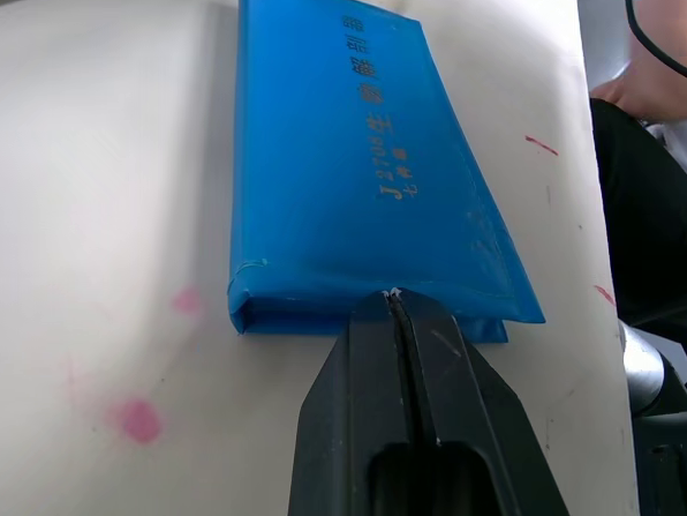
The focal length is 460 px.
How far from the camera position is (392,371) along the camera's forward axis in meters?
0.066

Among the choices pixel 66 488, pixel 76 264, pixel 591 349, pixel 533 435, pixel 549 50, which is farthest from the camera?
pixel 549 50

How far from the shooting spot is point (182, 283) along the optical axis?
112mm

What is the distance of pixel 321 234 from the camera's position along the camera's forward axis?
107 mm

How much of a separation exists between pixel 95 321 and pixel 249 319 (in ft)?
0.110

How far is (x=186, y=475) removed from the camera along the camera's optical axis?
0.088m

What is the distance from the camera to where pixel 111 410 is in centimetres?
9.0

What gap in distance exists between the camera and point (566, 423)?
0.127 m

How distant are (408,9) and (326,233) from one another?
24.1cm

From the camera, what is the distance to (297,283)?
3.88 inches

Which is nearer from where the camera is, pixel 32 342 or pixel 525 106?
pixel 32 342

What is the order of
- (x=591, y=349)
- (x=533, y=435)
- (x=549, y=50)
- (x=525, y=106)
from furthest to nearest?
(x=549, y=50), (x=525, y=106), (x=591, y=349), (x=533, y=435)

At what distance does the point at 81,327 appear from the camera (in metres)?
0.098

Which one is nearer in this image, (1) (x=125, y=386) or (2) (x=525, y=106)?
(1) (x=125, y=386)

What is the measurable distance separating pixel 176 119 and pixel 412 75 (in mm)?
89

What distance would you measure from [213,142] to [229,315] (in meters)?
0.069

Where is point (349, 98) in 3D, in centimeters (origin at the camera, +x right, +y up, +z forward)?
(0.2, 5.2, 14.9)

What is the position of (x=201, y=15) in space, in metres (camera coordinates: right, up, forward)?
(-0.061, 0.103, 0.192)

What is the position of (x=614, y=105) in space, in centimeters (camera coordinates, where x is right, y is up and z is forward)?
(44.7, 25.1, 73.3)

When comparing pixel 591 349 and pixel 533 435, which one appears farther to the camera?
pixel 591 349

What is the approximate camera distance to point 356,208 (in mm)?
116

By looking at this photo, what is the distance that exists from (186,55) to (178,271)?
0.099m

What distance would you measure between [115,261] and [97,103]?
0.060 meters
